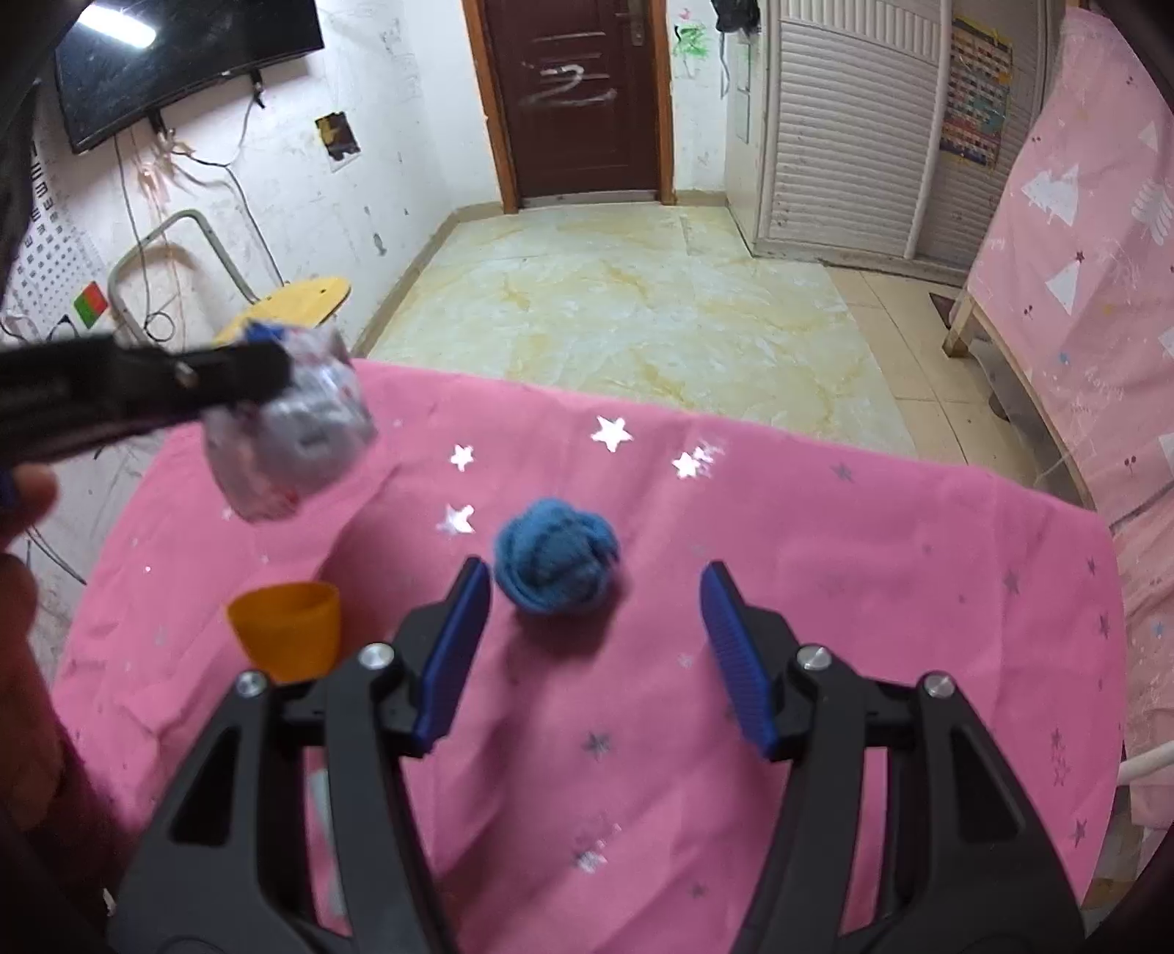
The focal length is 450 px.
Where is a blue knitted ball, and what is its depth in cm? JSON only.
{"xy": [556, 555], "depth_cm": 12.2}
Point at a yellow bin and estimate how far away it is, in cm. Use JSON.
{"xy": [287, 627], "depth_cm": 10.4}
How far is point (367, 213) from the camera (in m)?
1.393
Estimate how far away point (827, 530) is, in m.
0.143
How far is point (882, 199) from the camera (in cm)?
133.2
